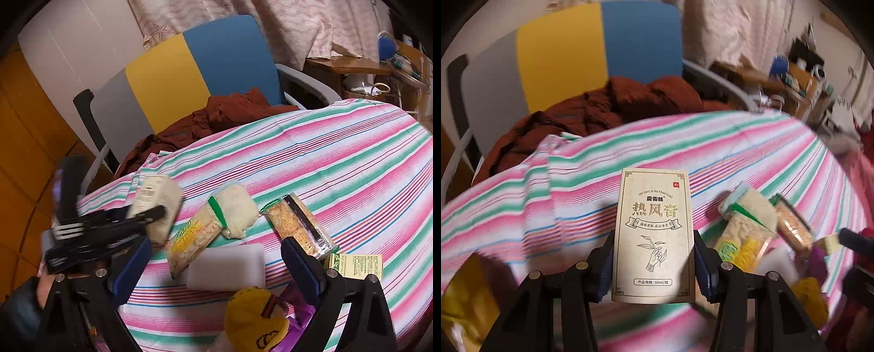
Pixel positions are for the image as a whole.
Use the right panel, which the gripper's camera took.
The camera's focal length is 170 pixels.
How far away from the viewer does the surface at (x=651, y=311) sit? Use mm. Around 128 mm
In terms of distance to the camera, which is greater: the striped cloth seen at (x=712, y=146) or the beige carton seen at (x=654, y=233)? The striped cloth
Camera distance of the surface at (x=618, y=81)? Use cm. Around 47.1 cm
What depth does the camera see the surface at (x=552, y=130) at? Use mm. Around 387 mm
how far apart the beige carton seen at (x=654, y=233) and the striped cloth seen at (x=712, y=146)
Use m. Around 0.209 m
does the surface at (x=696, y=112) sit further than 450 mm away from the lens Nope
